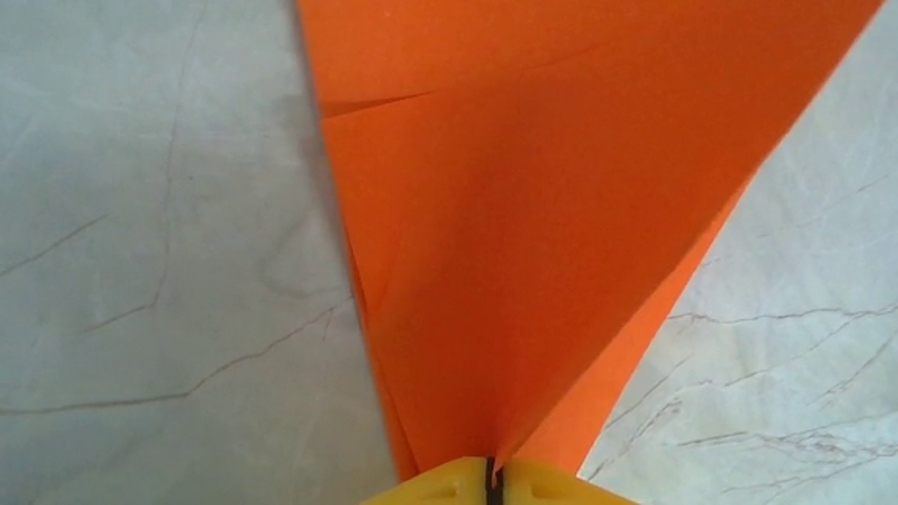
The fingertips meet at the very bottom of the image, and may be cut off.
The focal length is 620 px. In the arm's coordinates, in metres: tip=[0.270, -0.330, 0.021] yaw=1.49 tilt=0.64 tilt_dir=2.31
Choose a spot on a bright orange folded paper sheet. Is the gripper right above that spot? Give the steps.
Bright orange folded paper sheet: at (531, 197)
Where the gripper would land: (484, 485)
Offset right in the image: about 0.008 m
Offset up in the image: about 0.046 m
Image right, in the arm's axes = (cos(yaw), sin(yaw)) = (cos(1.49), sin(1.49)) = (0.081, 0.997)
Image up, in the arm's axes = (-sin(yaw), cos(yaw)) = (-0.997, 0.081)
Move = offset right * image right + offset up * image up = 0.008 * (0.081, 0.997) + 0.046 * (-0.997, 0.081) = (-0.045, 0.012) m
Target = tip + move = (0.270, -0.330) + (-0.045, 0.012) = (0.225, -0.318) m
Distance to move = sqrt((-0.045)^2 + 0.012^2) = 0.047 m
Lined up (within 0.02 m)? 0.047 >= 0.02, so no
